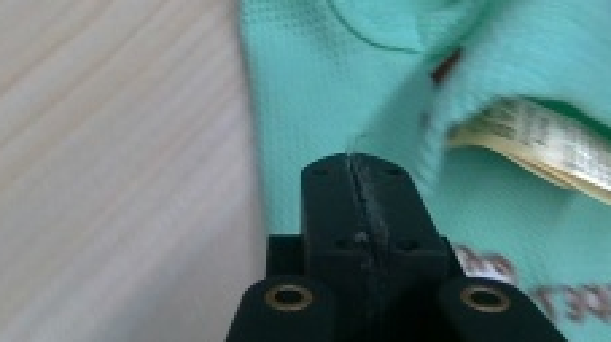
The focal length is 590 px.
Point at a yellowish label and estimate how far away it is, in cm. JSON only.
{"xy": [518, 130], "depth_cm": 14.5}
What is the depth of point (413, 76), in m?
0.176
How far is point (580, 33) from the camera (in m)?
0.144
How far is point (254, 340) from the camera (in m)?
0.064
